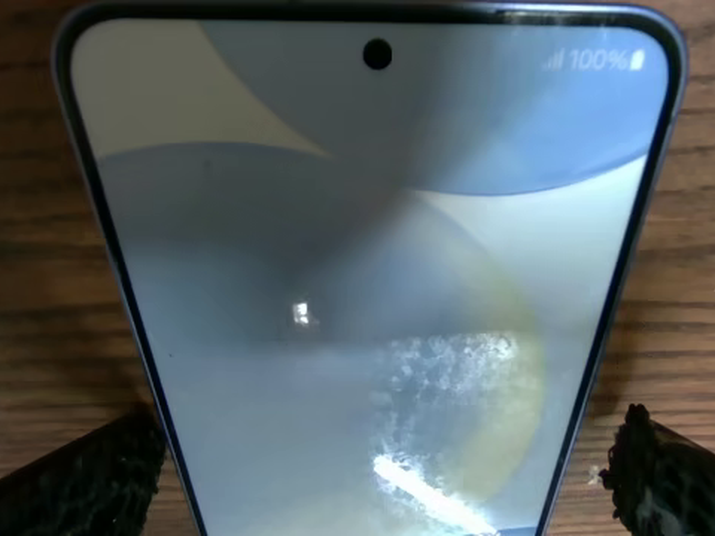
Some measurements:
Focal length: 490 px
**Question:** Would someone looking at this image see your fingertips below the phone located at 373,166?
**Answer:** Yes.

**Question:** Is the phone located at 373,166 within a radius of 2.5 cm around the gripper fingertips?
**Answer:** No.

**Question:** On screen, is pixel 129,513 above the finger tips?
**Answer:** No.

